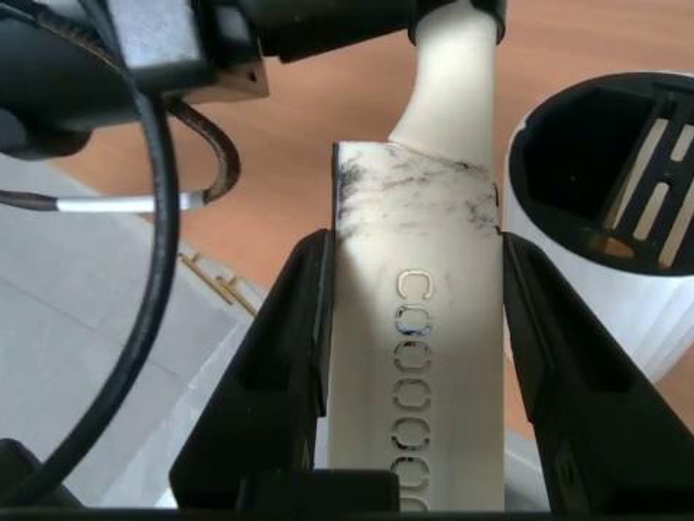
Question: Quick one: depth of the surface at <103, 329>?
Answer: 1081 millimetres.

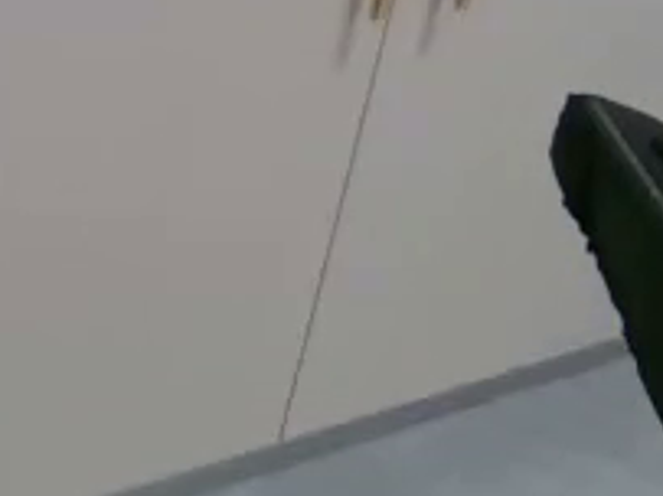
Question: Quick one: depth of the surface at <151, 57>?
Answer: 715 millimetres.

